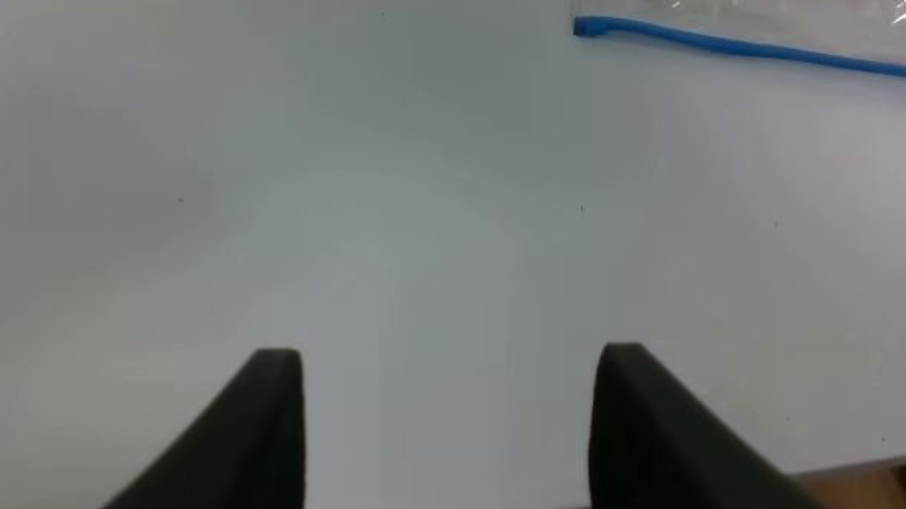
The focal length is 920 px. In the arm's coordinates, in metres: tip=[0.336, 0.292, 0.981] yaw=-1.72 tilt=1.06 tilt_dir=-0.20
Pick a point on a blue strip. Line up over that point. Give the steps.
Blue strip: pixel (586, 25)
Spot straight below the gripper: below the image
Error right in the image ≈ 0.090 m
Error up in the image ≈ 0.280 m
Image right, in the arm's axes = (cos(yaw), sin(yaw)) = (cos(-1.72), sin(-1.72)) = (-0.149, -0.989)
Image up, in the arm's axes = (-sin(yaw), cos(yaw)) = (0.989, -0.149)
Move = error right × image right + error up × image up = 0.090 × (-0.149, -0.989) + 0.280 × (0.989, -0.149) = (0.264, -0.131) m
New position = tip + move = (0.336, 0.292) + (0.264, -0.131) = (0.600, 0.161) m
Length of the move = √(0.264² + (-0.131)²) = 0.295 m
Lined up before moving (within 0.02 m)? 0.295 ≥ 0.02, so no
